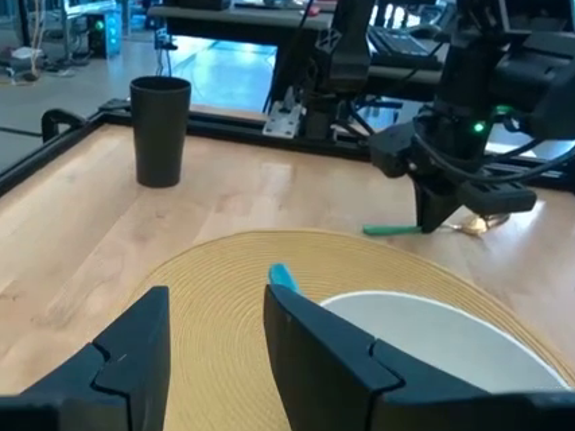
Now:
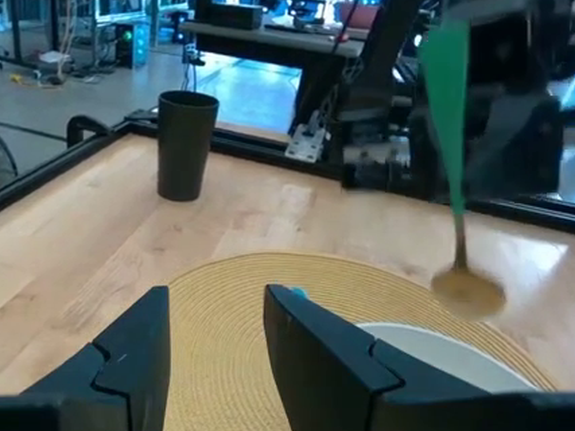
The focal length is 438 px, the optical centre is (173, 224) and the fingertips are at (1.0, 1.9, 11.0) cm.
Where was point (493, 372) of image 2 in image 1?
[478, 331]
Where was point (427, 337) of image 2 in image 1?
[414, 303]
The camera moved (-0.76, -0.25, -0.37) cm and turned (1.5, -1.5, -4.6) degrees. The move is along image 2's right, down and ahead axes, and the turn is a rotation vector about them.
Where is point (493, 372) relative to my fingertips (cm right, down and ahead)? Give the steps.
Match in image 1: (478, 331)
Lens distortion: small
With the camera's turn undone = (478, 331) rotated by (-1.5, 1.5, 4.6) degrees = (487, 371)
Disparity in x = 487 - 493 = -6 px, too small to triangulate
Estimated depth ≈ 27.1 cm
Right of the camera ≈ 20.1 cm
Down from the camera ≈ 9.3 cm
From the fingertips = (right, down, depth) - fingertips = (20.1, 9.3, 27.1) - (1.0, 1.9, 11.0) = (19.1, 7.4, 16.1) cm
Between the fingers? no
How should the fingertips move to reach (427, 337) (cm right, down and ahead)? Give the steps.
Match in image 1: (414, 303)
Lens distortion: small
With the camera's turn undone = (414, 303) rotated by (-1.5, 1.5, 4.6) degrees = (423, 336)
Disparity in x = 423 - 427 = -4 px, too small to triangulate
Estimated depth ≈ 29.0 cm
Right of the camera ≈ 17.0 cm
Down from the camera ≈ 7.6 cm
From the fingertips = (right, down, depth) - fingertips = (17.0, 7.6, 29.0) - (1.0, 1.9, 11.0) = (16.0, 5.7, 18.0) cm
Between the fingers? no
